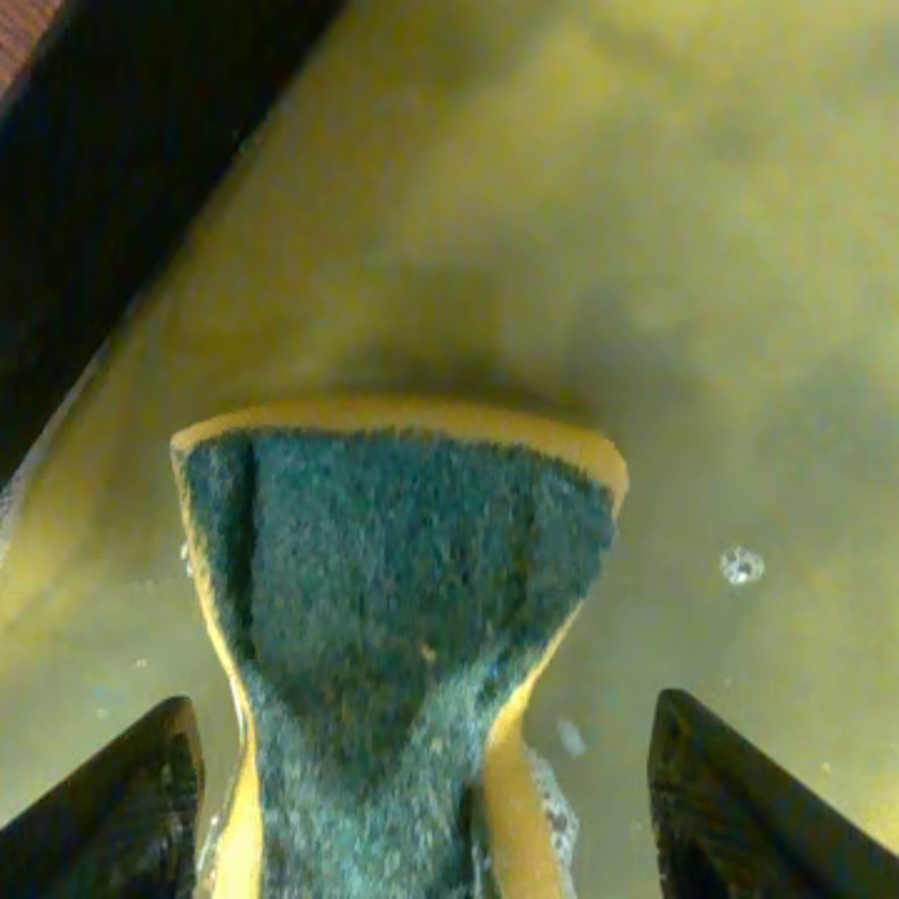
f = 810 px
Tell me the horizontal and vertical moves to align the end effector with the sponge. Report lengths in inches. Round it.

0 inches to the left and 1 inch up should do it.

